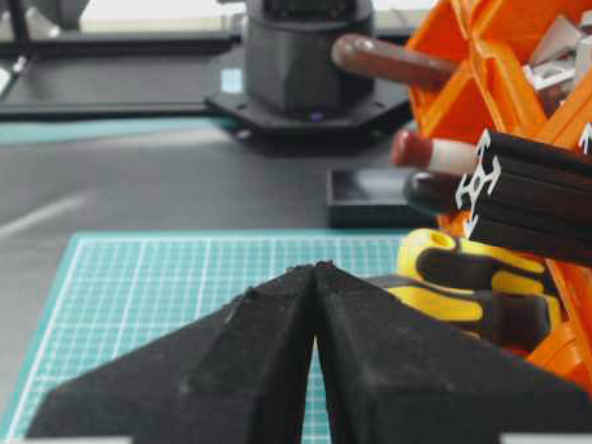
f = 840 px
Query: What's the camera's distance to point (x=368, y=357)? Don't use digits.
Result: nine centimetres
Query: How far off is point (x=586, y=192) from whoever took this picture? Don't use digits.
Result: eighteen centimetres
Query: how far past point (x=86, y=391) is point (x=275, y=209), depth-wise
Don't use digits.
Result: fifty-five centimetres
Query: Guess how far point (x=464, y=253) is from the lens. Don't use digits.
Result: thirty-two centimetres
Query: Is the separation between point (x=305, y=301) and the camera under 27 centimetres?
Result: yes
